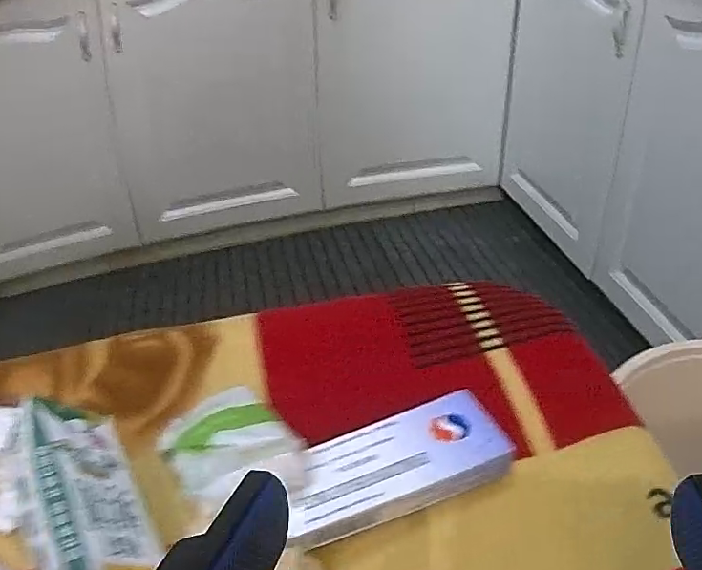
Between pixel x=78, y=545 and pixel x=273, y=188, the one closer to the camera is pixel x=78, y=545.
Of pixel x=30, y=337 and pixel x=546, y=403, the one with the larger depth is pixel x=30, y=337.
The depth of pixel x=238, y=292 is 1.29 m.
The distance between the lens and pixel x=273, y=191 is 1.40 m.
